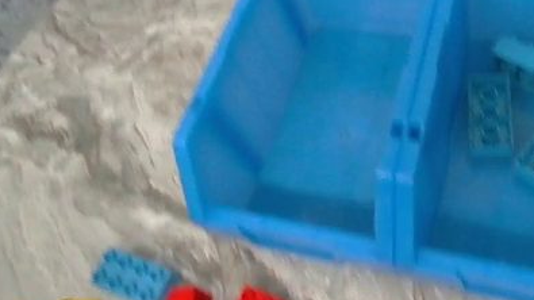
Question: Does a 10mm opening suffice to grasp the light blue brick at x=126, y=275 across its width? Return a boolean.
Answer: False

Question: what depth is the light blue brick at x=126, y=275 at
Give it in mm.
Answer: 411mm

